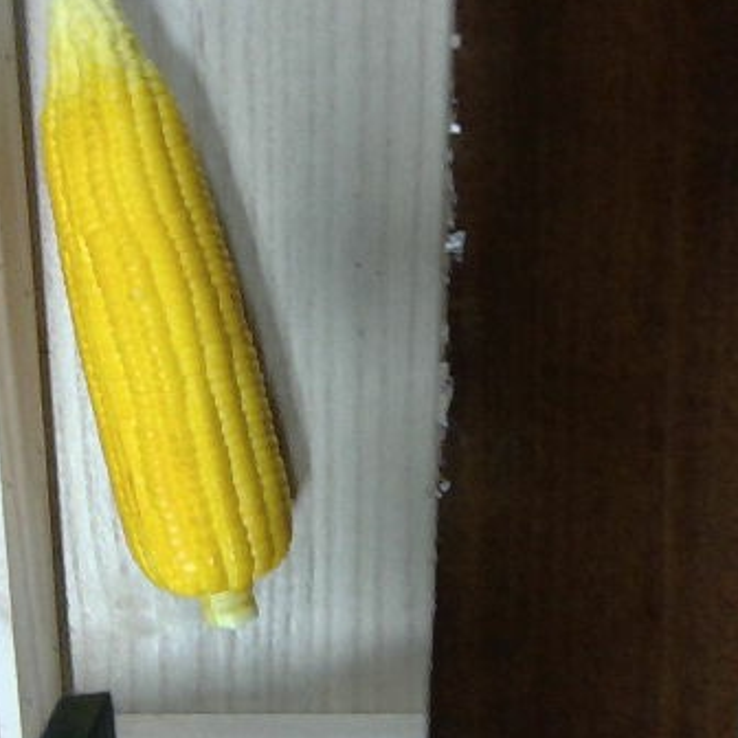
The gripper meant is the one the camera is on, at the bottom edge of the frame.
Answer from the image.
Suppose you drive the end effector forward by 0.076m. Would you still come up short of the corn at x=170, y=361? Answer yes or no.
Yes.
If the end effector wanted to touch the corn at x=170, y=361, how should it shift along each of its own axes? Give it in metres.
Shift 0.060m to the left, 0.039m up and 0.126m forward.
